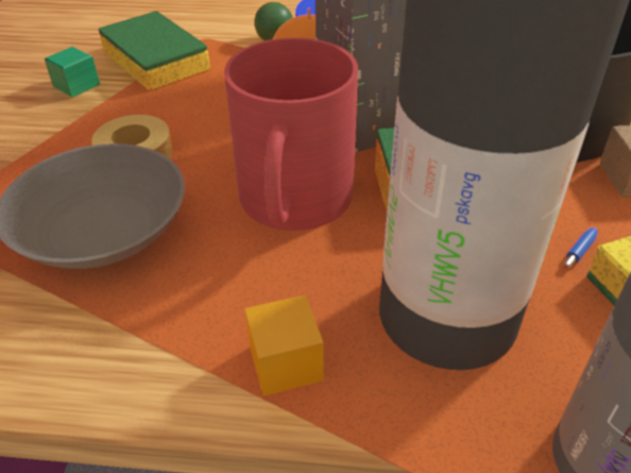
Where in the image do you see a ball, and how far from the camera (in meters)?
(270, 19), 0.648 meters

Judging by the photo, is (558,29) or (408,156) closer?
(558,29)

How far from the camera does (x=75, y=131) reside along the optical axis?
558mm

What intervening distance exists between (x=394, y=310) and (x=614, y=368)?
0.132 m

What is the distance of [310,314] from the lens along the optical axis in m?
0.356

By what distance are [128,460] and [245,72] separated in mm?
266

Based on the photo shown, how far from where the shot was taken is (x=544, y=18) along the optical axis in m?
0.224

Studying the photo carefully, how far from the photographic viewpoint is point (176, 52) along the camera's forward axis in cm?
60.7

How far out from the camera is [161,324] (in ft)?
1.303

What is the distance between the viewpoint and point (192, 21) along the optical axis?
0.723 m

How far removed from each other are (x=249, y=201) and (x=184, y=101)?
0.602 feet

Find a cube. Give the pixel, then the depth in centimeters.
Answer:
(72,71), 58.7 centimeters

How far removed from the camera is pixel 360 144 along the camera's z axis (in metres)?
0.525

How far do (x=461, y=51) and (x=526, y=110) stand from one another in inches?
1.39

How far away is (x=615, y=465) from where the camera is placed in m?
0.283

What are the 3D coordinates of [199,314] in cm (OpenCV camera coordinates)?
(-7.4, 5.0, 40.3)

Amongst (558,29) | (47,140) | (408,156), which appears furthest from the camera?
(47,140)

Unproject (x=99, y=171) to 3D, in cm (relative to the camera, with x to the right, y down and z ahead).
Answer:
(-16.7, -5.0, 48.5)

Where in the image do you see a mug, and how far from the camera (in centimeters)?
(300, 129), 40.0 centimeters

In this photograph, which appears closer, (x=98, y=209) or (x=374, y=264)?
(x=374, y=264)
